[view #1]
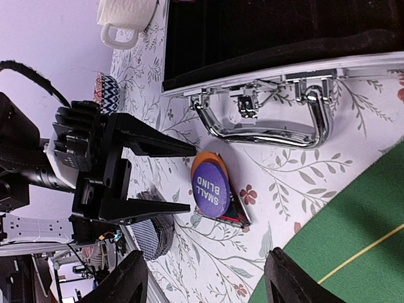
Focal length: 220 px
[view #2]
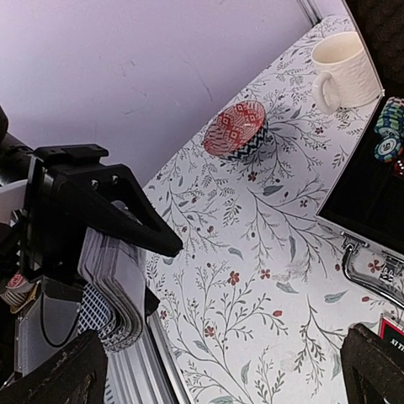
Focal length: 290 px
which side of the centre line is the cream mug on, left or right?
right

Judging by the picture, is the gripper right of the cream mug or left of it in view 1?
right

